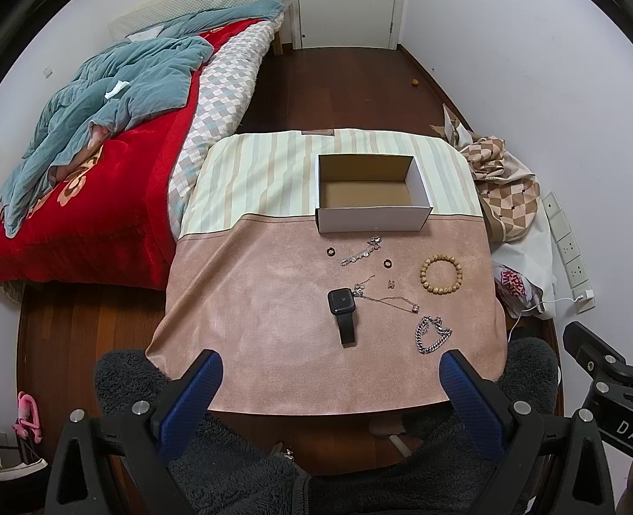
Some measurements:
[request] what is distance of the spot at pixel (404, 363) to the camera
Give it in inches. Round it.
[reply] The spot at pixel (404, 363) sits about 14 in away.
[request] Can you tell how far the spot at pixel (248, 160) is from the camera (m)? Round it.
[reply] It's about 0.53 m away.
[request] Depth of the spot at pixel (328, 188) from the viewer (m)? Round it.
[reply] Depth: 0.48 m.
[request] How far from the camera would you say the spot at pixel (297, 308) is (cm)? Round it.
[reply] Approximately 39 cm.
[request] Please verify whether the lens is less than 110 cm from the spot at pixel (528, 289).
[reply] Yep
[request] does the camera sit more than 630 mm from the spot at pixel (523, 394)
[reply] Nope
